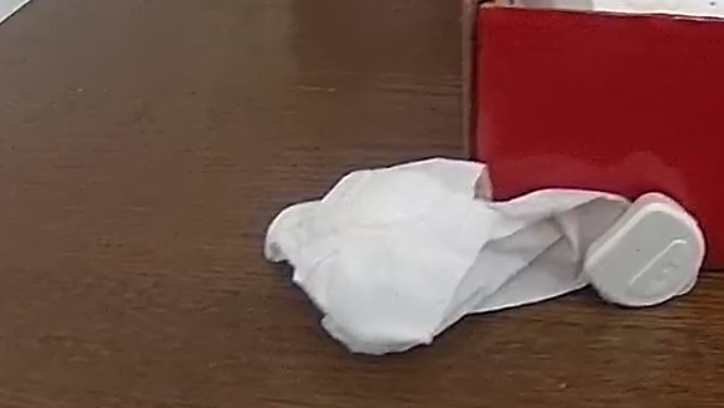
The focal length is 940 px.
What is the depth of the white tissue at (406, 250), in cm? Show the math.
Physical span ~ 6.8 cm
Edges: (302, 288), (576, 191)
Span in the image = sqrt((576 - 302)**2 + (288 - 191)**2) = 291 px
Distance from the camera = focal length * physical span / span in the image = 940 * 6.8 / 291 = 22.0 cm
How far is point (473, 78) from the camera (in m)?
0.21
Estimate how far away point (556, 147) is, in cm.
22.0
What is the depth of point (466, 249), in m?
0.20
